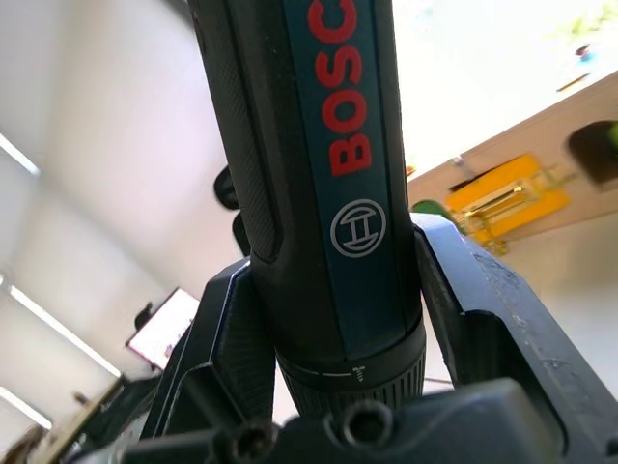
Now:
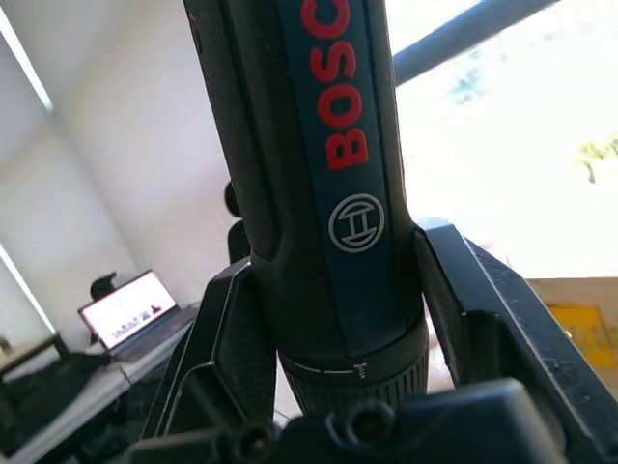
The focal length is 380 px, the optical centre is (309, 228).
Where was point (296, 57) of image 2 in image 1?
on the gripper
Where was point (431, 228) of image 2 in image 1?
on the gripper
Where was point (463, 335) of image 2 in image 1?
on the gripper
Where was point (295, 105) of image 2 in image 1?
on the gripper
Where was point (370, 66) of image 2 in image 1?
on the gripper
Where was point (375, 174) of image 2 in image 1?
on the gripper
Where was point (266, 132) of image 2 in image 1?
on the gripper
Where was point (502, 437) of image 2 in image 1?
on the gripper
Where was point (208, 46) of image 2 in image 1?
on the gripper
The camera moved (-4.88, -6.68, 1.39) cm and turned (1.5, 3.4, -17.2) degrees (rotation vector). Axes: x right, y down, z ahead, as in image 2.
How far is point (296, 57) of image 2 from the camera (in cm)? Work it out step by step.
Match in image 1: it moves with the camera, so can't triangulate
Estimated depth ~ 5.7 cm
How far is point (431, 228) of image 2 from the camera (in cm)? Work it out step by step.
Match in image 1: it moves with the camera, so can't triangulate
Estimated depth ~ 7.9 cm
